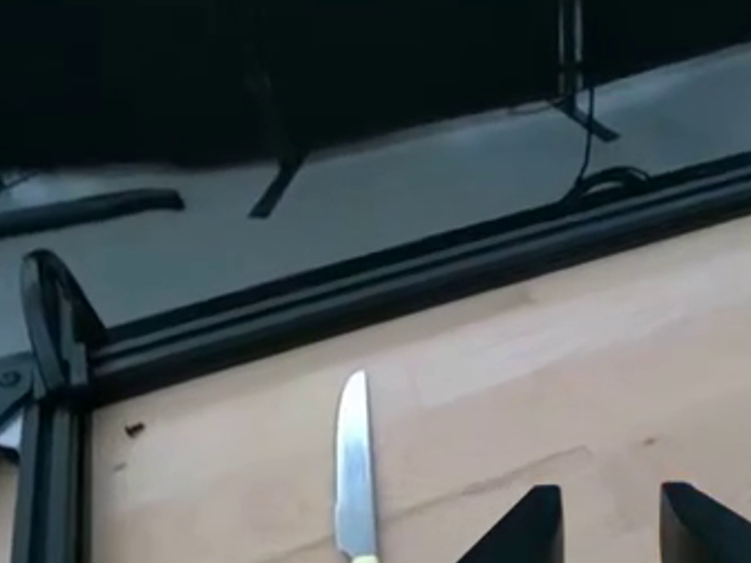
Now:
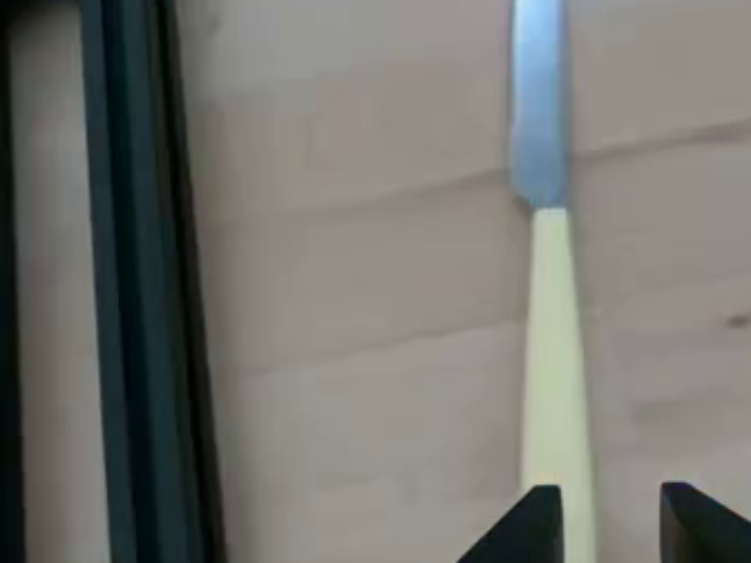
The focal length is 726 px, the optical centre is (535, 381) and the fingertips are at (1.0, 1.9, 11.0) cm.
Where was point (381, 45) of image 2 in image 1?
[241, 463]
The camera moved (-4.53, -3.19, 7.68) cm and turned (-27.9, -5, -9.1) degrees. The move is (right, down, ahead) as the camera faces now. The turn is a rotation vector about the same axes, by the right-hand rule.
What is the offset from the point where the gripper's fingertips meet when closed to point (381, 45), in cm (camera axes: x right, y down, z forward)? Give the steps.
Match in image 1: (241, 463)
Lens distortion: small
Without the rotation = (241, 463) rotated by (27.9, 5, 9.1) degrees = (312, 53)
Parallax in x = 312 - 381 = -69 px
Pixels from centre = 312 - 535 = -223 px
Depth = (focal length × move right - pixels from centre × move ahead) / parallax = (726 × (-4.53) - (-223) × 7.68) / (-69) = (-3288.78 - (-1712.64)) / (-69) = -1576.14 / (-69) = 22.8 cm
Right of the camera = (x - centre x) × depth / focal length = (381 - 535) × 22.8 / 726 = -4.8 cm
Down from the camera = (y - centre y) × depth / focal length = (45 - 381) × 22.8 / 726 = -10.6 cm
Offset = (right, down, depth) - fingertips = (-4.8, -10.6, 22.8) - (1.0, 1.9, 11.0) = (-5.8, -12.5, 11.8) cm
If I closed now, would that point be between the fingertips? no
